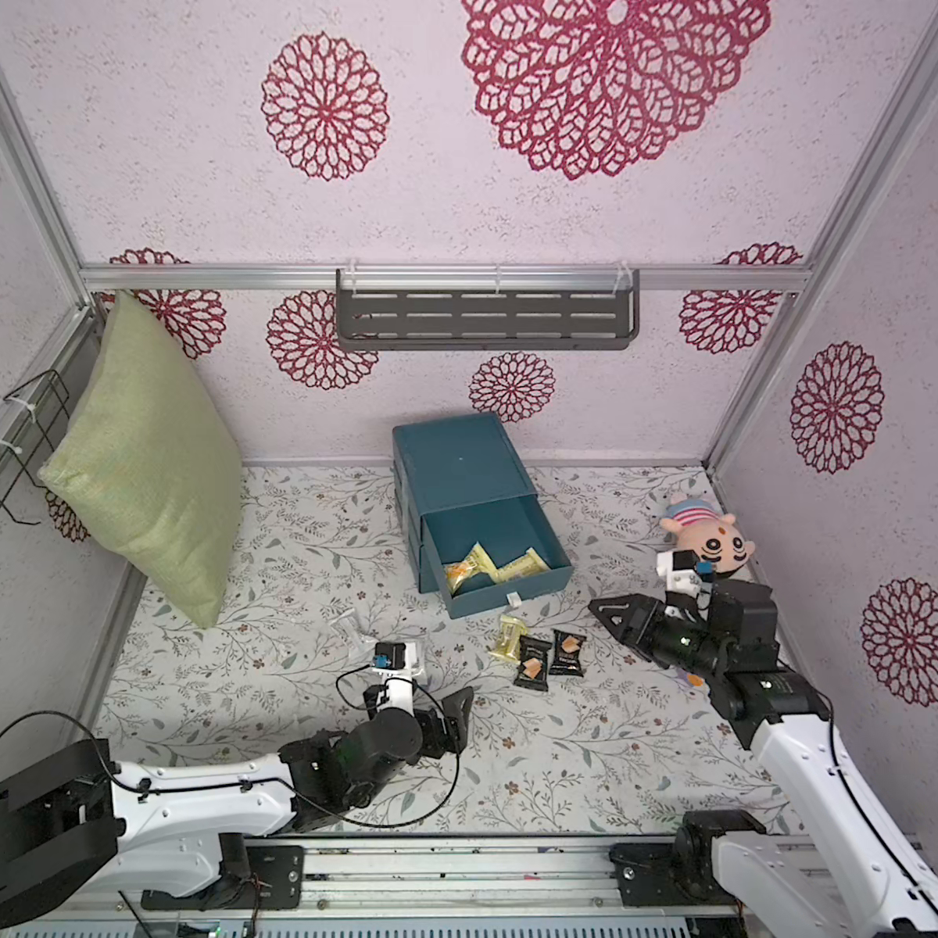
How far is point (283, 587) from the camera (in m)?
1.048
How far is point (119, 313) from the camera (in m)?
0.919
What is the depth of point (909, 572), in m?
0.800
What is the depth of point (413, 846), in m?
0.787
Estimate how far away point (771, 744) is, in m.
0.539
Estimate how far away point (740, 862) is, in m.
0.606
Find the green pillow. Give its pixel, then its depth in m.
(168, 498), 0.865 m
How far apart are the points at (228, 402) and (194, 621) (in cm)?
44.5
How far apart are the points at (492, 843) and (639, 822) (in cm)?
20.7
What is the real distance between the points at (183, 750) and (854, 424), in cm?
113.9
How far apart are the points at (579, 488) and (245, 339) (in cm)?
71.9
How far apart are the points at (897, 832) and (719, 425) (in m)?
0.913
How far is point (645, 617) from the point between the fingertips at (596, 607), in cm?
10.9
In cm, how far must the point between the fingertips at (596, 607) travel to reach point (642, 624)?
11.0
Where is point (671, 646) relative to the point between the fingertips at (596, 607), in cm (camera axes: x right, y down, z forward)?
5.2, 2.8, -11.5
